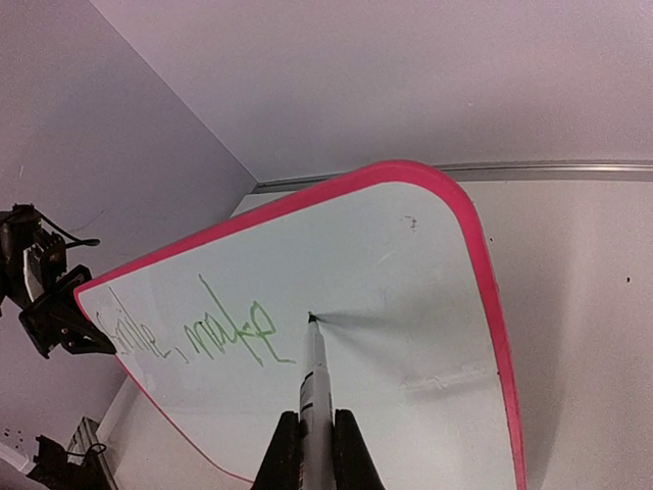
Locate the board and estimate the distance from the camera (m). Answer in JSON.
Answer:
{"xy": [408, 306], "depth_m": 0.122}

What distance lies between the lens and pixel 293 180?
2.682ft

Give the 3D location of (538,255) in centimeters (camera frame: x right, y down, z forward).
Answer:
(23.7, 1.0, 33.0)

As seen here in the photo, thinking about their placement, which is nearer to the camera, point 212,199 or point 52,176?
point 52,176

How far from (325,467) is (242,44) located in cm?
62.5

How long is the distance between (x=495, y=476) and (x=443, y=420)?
63mm

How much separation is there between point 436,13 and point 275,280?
1.256 feet

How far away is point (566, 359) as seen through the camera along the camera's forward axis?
25.2 cm

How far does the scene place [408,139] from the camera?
0.543m

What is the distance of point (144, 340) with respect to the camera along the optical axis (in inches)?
9.87

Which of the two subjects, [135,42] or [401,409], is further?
[135,42]

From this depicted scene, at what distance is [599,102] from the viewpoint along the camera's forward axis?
0.998ft

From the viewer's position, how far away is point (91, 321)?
0.978 ft

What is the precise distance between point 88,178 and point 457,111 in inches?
28.29

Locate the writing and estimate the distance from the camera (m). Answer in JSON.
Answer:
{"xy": [230, 332], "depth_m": 0.182}

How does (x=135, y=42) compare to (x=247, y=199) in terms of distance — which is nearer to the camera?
(x=135, y=42)

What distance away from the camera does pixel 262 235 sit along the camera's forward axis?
0.135m

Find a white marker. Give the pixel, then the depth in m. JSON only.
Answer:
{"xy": [316, 393], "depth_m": 0.097}

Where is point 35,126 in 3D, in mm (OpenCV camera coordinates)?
(-592, -251, 539)

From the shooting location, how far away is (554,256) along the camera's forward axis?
31.7 cm
